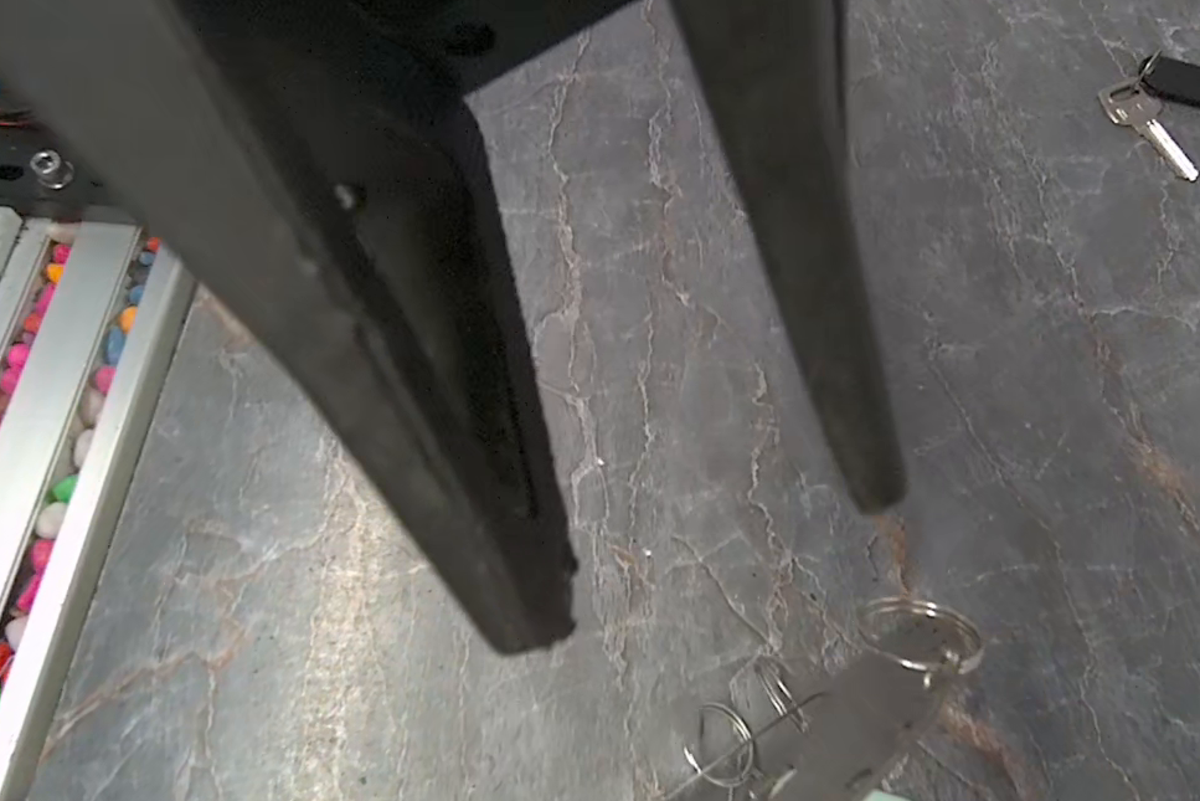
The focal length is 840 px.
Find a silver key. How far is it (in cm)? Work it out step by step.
Position in the image: (1129, 104)
Edge pixels: (1109, 88), (1191, 159)
Apparent span = sqrt((1191 - 1109)**2 + (159 - 88)**2) = 108 px
True span ~ 4.5 cm
Depth = focal length * true span / apparent span = 840 * 4.5 / 108 = 35.0 cm
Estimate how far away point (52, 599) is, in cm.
25.4
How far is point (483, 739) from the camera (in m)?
0.242
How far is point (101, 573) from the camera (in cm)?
26.1
